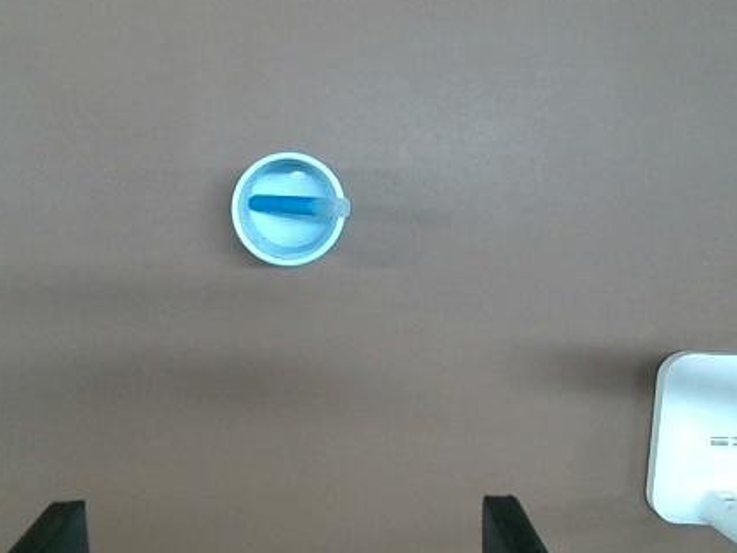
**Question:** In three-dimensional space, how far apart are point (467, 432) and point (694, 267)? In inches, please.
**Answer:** 10.5 inches.

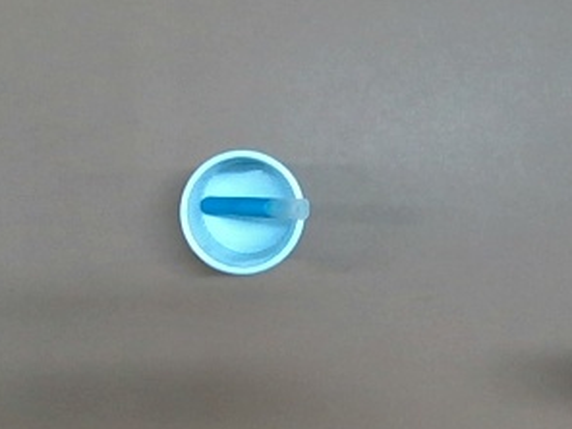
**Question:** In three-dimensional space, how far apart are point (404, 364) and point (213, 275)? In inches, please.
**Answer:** 7.2 inches.

